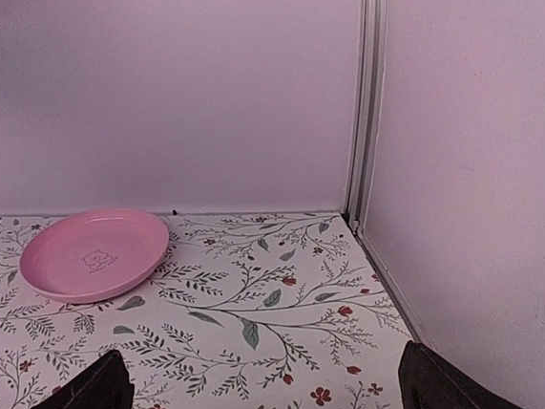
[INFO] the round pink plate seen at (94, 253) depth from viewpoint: 14.6 inches
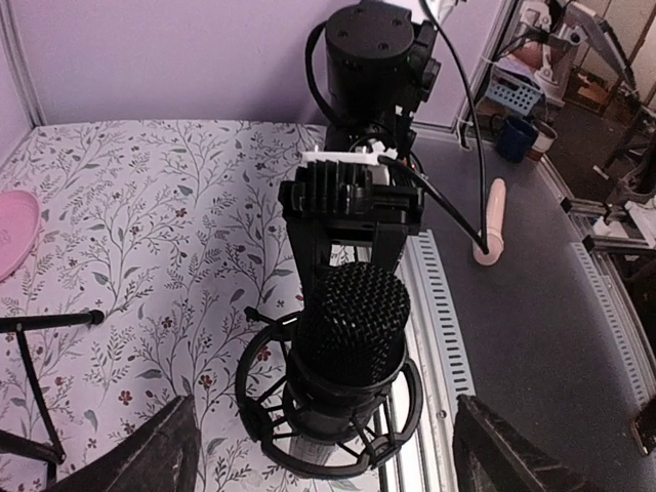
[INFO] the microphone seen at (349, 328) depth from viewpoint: 4.5 inches
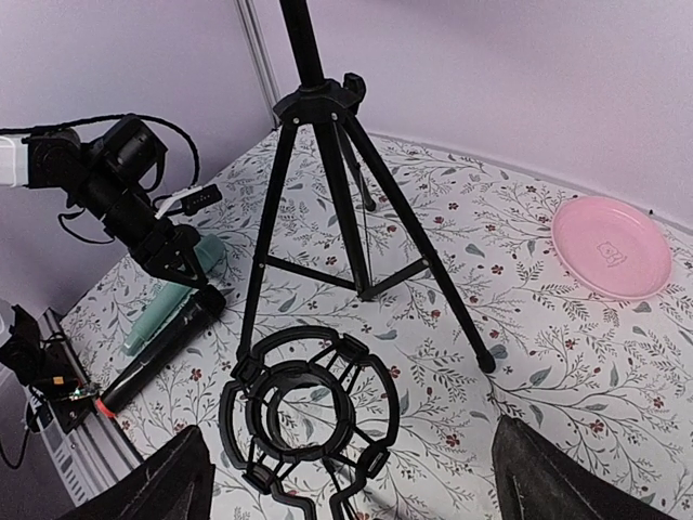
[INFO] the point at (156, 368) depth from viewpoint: 17.4 inches
